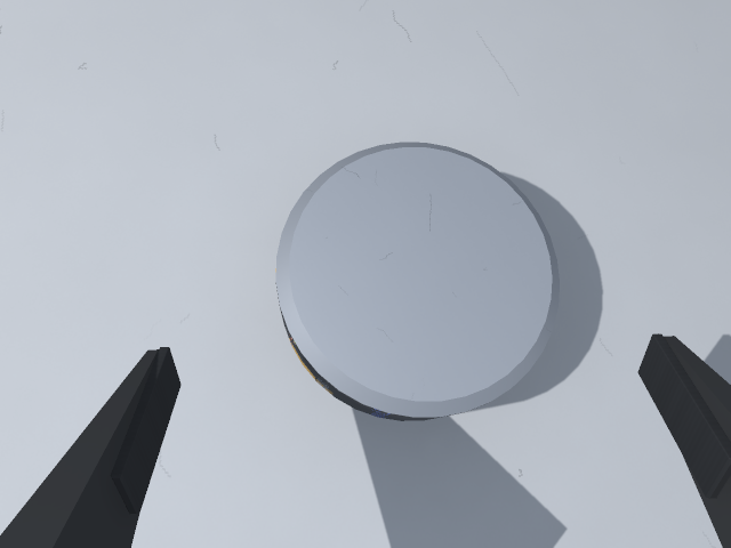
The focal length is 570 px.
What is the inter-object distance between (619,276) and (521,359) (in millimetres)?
72

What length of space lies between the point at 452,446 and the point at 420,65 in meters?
0.145

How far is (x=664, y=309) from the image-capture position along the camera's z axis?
0.205 meters

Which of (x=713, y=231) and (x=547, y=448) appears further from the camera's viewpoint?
(x=713, y=231)

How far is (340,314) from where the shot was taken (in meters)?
0.158

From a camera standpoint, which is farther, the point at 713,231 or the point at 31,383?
the point at 713,231

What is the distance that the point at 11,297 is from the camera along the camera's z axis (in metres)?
0.186

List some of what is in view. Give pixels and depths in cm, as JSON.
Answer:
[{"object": "can", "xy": [416, 281], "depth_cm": 16.3}]

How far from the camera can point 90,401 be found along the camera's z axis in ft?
0.586

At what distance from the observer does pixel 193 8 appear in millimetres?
223

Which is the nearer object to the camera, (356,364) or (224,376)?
(356,364)

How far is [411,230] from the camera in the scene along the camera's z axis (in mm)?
167

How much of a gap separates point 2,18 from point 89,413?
15.4 centimetres

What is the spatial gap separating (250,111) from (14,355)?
115 mm

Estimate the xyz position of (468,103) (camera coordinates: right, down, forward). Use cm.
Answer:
(4.0, -6.7, 22.2)

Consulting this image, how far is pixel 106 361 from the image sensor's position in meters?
0.183

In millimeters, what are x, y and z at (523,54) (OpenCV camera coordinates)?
(64, -90, 231)

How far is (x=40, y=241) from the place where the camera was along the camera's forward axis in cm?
19.2
